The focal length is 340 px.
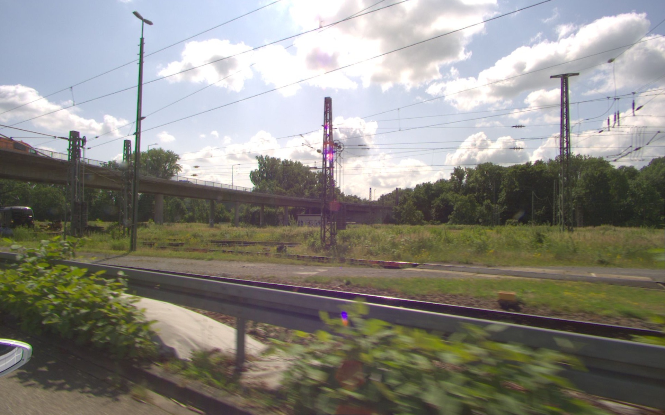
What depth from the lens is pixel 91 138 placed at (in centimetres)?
2039

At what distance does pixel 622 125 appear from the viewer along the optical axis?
2018cm

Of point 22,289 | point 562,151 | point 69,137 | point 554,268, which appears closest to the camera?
point 22,289

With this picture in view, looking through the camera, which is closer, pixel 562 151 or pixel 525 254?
pixel 525 254

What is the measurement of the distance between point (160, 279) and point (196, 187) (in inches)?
2389

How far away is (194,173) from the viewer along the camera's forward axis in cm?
2976

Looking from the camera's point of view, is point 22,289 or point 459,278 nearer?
point 22,289

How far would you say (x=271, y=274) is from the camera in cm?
1034

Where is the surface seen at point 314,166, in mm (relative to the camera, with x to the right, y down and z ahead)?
(-1357, -3316, 24591)

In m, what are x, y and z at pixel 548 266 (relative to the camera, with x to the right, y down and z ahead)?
(8.67, 2.04, 13.69)

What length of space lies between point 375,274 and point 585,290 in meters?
5.47

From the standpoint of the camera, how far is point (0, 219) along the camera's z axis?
4736 cm

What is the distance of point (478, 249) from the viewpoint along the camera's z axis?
16.6 metres

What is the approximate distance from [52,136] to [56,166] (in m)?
27.2

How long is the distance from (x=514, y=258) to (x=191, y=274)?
13.5 m

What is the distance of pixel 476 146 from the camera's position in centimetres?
2344

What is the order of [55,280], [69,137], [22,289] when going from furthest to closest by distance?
[69,137]
[22,289]
[55,280]

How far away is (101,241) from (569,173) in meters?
35.9

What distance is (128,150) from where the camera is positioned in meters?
31.9

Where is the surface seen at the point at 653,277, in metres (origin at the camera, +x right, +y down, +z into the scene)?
(10.62, 2.04, 11.28)

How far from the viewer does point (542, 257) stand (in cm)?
1519

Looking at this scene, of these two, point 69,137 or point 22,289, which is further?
point 69,137

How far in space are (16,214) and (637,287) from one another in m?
68.4
